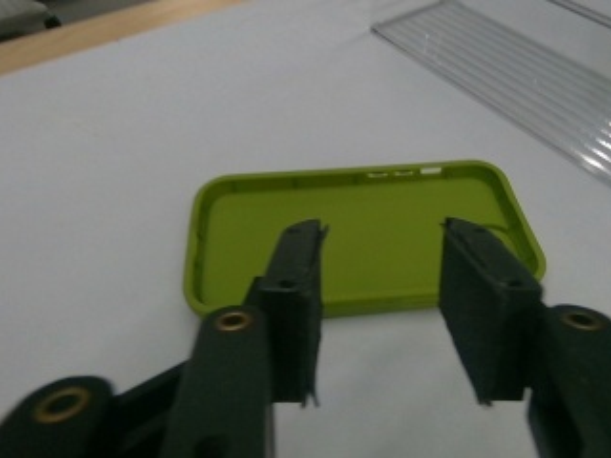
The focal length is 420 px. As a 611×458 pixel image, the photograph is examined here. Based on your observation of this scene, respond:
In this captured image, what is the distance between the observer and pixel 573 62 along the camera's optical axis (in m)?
0.282

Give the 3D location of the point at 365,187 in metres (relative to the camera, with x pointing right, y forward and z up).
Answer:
(0.032, 0.218, 0.022)

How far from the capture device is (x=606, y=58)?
284 millimetres

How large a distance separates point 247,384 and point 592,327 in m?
0.055

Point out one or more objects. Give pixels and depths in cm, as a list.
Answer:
- case (365, 191): 21.6 cm

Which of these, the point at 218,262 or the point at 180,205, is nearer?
the point at 218,262

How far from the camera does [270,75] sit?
0.287 meters

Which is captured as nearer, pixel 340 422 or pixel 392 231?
pixel 340 422

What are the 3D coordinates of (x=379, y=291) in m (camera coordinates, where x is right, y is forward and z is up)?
(0.032, 0.179, -0.027)

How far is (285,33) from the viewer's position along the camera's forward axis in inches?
12.64

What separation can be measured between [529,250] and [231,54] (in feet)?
0.788

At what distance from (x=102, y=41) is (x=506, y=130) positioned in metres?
0.333

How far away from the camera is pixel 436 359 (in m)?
0.159

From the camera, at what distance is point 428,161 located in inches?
8.97

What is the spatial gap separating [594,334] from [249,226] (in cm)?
16.3

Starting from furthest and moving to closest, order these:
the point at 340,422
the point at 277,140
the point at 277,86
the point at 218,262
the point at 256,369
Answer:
1. the point at 277,86
2. the point at 277,140
3. the point at 218,262
4. the point at 340,422
5. the point at 256,369

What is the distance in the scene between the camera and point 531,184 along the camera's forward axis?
214mm

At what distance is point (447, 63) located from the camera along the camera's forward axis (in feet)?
0.935
